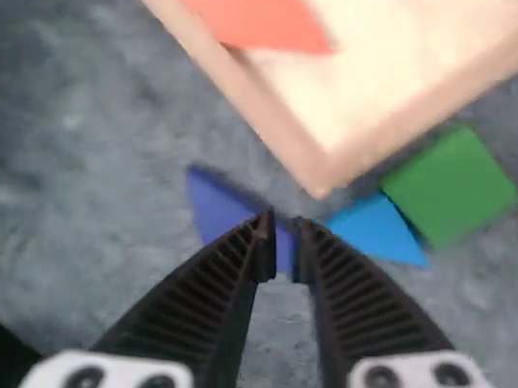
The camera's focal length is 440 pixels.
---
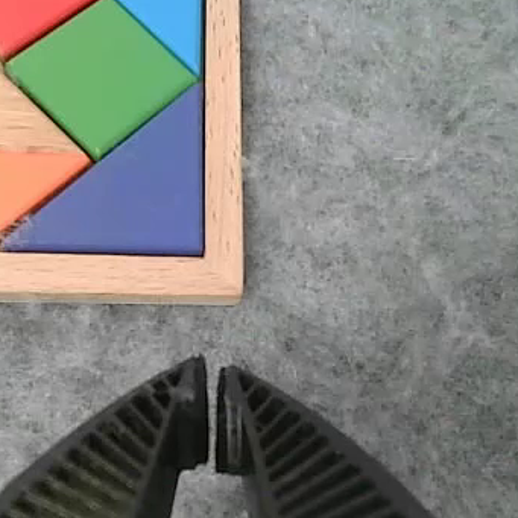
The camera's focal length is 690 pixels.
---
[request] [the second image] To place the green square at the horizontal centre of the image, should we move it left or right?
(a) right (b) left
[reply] a
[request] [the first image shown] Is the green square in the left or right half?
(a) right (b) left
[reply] a
